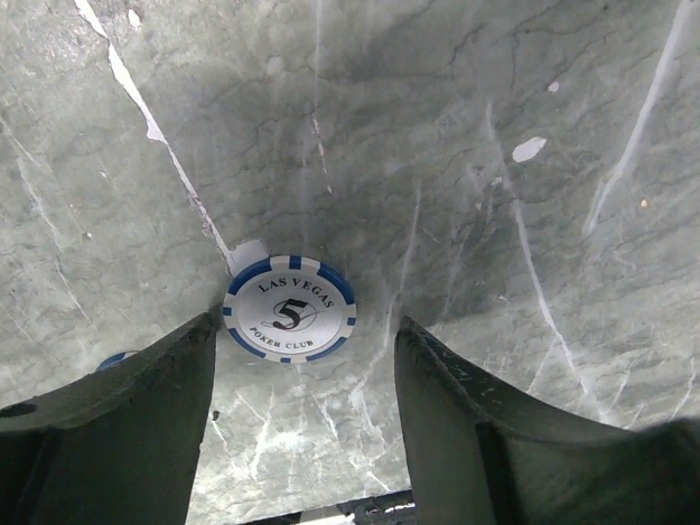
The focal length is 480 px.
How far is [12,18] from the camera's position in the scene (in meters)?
0.10

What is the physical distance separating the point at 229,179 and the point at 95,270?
5.1cm

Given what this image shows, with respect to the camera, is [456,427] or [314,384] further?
[314,384]

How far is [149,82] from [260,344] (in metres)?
0.08

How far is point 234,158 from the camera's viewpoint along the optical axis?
121 mm

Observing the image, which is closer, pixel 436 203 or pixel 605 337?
pixel 436 203

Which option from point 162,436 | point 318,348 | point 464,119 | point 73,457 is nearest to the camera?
point 73,457

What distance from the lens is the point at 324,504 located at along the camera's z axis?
0.21 metres

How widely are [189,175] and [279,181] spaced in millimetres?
23

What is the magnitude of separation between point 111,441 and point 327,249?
77 millimetres

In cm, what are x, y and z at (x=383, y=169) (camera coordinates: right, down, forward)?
(0.8, -2.4, 12.4)

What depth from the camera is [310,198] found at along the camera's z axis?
12.8 cm

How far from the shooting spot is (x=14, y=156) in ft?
0.38

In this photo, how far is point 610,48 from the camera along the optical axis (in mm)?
111

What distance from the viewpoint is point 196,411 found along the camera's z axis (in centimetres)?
12.3

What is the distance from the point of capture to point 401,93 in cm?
11.4

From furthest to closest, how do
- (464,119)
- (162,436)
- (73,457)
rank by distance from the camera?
1. (464,119)
2. (162,436)
3. (73,457)

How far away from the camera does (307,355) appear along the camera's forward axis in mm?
155

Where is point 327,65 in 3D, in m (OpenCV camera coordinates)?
(-0.005, -0.045, 0.110)

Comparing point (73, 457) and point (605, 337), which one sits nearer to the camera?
point (73, 457)

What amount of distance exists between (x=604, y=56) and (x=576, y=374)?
10.5 centimetres

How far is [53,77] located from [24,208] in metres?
0.04

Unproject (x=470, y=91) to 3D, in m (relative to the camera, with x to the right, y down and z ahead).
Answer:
(0.028, -0.040, 0.115)
